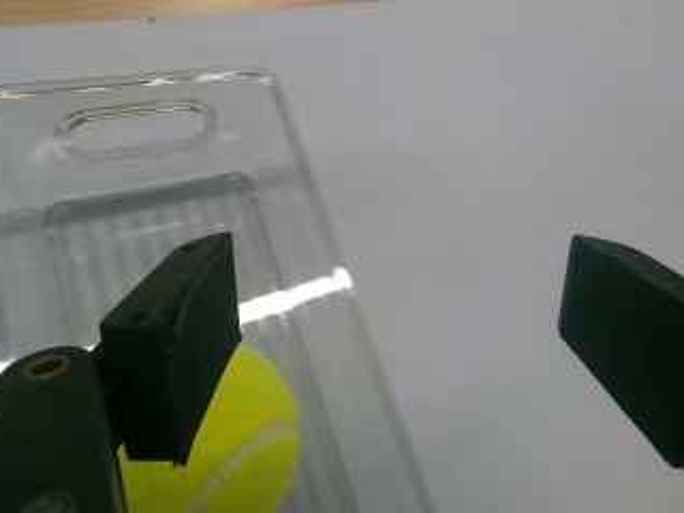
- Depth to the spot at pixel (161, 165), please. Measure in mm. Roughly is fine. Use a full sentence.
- The distance between the camera and the spot at pixel (161, 165) comes out to 230 millimeters.
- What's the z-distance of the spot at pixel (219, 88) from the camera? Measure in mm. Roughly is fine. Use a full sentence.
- From the viewpoint of this photo, the spot at pixel (219, 88) is 180 millimeters away.
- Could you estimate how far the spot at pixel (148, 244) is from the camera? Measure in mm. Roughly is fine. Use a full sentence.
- As far as I can tell, the spot at pixel (148, 244) is 218 millimeters from the camera.
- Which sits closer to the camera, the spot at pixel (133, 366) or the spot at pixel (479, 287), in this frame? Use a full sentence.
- The spot at pixel (133, 366) and the spot at pixel (479, 287) differ in depth, and the closer of them is the spot at pixel (133, 366).
